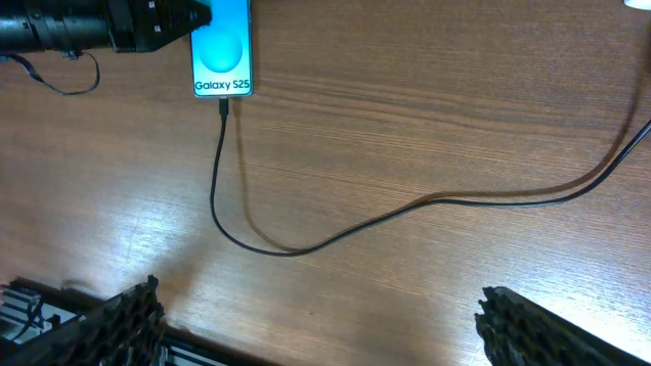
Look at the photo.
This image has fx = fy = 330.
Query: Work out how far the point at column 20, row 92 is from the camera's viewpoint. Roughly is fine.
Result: It's roughly 0.50 m from the lens.
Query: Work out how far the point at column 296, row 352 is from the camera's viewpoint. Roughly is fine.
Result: It's roughly 0.40 m from the lens.
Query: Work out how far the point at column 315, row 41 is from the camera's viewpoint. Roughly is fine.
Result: It's roughly 0.35 m from the lens.
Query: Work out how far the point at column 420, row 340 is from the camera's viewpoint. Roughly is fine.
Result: It's roughly 0.35 m from the lens.
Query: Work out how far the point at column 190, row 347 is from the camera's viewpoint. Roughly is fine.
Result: It's roughly 0.44 m from the lens.
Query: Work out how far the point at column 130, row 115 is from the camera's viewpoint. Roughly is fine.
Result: It's roughly 0.44 m from the lens.
